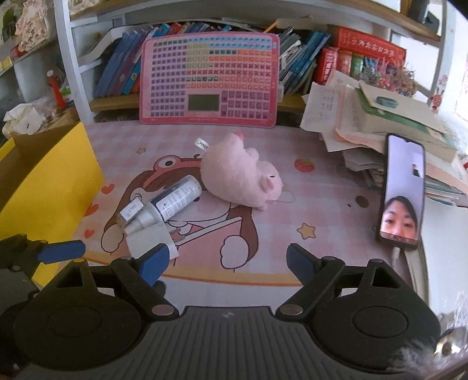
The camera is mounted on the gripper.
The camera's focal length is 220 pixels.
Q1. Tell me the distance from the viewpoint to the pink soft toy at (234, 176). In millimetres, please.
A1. 263 mm

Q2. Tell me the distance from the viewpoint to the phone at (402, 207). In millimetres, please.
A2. 228 mm

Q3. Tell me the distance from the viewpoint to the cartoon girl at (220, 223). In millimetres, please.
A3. 282 mm

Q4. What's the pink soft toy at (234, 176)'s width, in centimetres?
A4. 7.5 cm

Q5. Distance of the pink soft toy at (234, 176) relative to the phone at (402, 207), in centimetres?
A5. 23.9 cm

